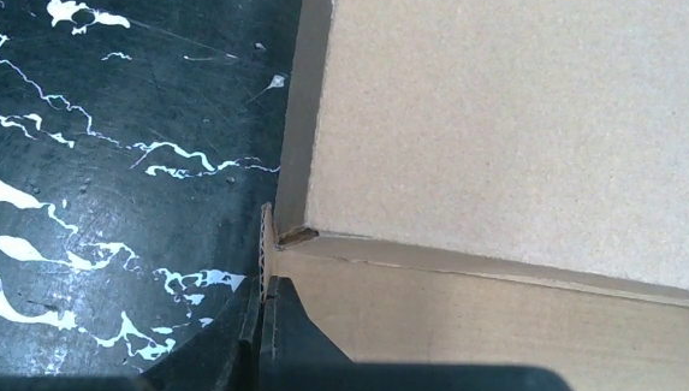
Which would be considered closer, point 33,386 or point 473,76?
point 33,386

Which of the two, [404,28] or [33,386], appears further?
[404,28]

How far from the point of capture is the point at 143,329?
0.518 feet

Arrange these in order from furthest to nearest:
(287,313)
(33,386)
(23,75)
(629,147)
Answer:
(23,75), (629,147), (287,313), (33,386)

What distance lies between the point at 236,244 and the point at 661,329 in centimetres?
12.9

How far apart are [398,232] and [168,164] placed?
8.7 cm

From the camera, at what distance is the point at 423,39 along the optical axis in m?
0.125

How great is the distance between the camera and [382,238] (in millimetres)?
117

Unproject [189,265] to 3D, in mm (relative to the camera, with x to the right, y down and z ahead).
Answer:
(-51, 23, 164)

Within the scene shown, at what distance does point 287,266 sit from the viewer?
15.6cm

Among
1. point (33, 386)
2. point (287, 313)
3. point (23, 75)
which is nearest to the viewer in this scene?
point (33, 386)

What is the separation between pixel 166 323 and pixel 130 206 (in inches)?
1.55

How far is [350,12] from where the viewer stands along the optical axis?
0.123 m

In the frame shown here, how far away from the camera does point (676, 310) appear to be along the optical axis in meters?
0.158

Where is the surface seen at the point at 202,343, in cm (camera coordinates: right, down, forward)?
(-2.6, 2.7, 9.0)

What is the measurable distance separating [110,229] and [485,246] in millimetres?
113

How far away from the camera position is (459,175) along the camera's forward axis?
4.83 inches

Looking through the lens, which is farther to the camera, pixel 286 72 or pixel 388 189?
pixel 286 72

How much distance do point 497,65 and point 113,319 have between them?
0.431 feet

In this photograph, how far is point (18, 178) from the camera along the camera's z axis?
0.506 feet

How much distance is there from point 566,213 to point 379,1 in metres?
0.066

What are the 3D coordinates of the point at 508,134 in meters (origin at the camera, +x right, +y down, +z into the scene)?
(0.038, -0.014, 0.127)

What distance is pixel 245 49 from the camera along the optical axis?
0.589 feet
